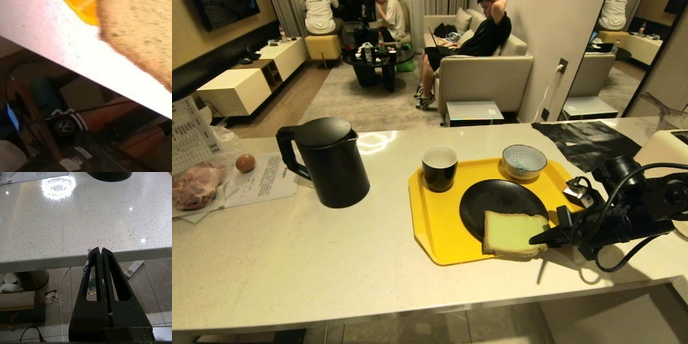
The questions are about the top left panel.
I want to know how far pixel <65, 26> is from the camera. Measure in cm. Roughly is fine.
38 centimeters
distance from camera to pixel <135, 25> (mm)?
178 millimeters
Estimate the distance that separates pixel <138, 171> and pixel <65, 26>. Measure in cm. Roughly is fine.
31 centimeters
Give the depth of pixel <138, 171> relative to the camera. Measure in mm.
605 millimeters
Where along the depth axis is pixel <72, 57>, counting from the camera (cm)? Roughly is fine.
41 centimeters
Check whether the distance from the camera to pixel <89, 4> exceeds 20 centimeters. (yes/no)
yes
